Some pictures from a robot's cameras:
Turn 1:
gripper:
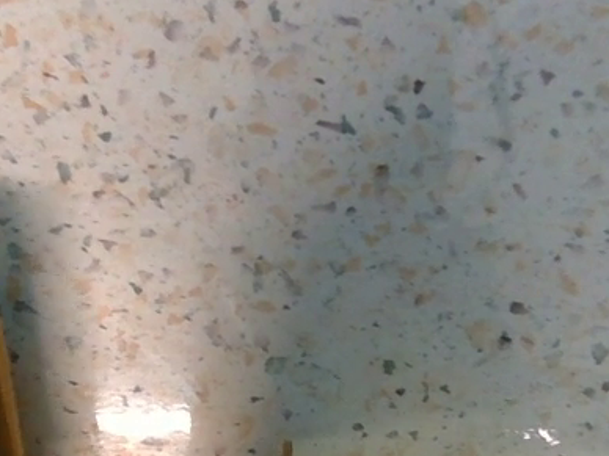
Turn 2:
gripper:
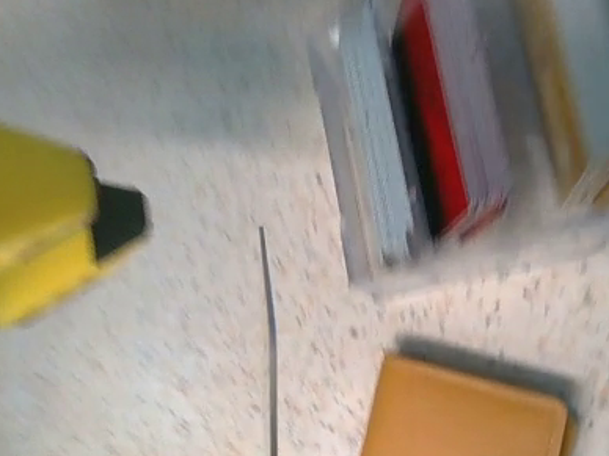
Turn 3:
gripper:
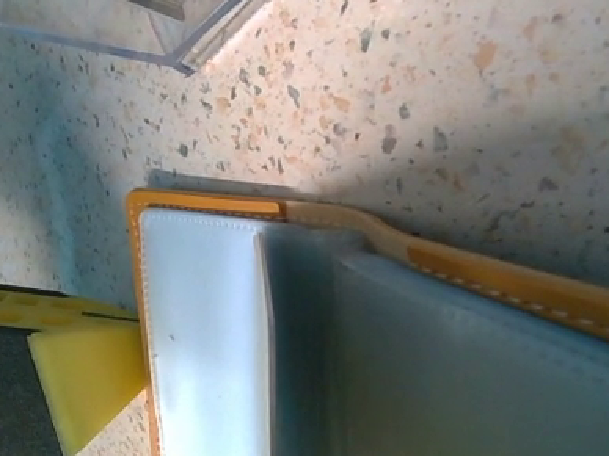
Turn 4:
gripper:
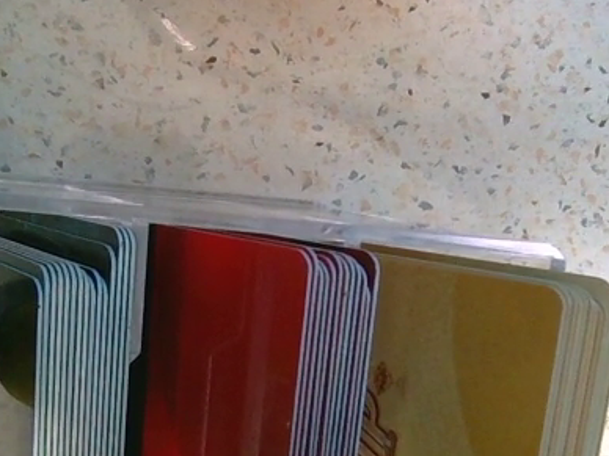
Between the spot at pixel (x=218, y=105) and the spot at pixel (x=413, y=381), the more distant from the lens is the spot at pixel (x=218, y=105).
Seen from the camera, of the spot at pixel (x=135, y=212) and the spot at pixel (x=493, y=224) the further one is the spot at pixel (x=493, y=224).
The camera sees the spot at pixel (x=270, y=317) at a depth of 8.8 centimeters.
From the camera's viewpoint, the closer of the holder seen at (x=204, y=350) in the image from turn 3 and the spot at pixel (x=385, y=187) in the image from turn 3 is the spot at pixel (x=385, y=187) in the image from turn 3.
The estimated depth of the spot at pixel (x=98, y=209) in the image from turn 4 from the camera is 14.2 centimeters.
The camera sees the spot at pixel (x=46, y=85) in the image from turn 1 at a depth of 9.1 centimeters.
